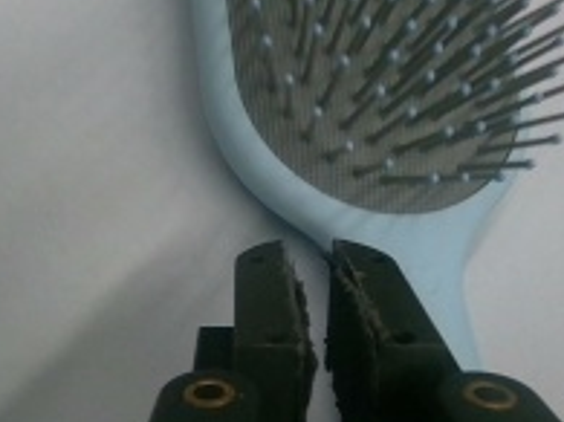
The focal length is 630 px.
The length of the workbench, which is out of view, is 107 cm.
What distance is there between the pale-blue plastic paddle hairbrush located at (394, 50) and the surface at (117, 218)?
about 6.6 cm
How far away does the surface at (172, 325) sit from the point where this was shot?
about 12.4 cm
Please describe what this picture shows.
The picture shows a robotic gripper with two dark jaws positioned near a light blue paddle hairbrush that lies on a pale surface.
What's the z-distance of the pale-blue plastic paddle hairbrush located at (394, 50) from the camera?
about 13.1 cm
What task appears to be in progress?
The gripper appears to be approaching an object, possibly in order to grasp it.
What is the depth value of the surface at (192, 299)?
about 12.6 cm
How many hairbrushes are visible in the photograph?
There is one hairbrush visible.
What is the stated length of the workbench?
The stated length of the workbench is 107 cm.
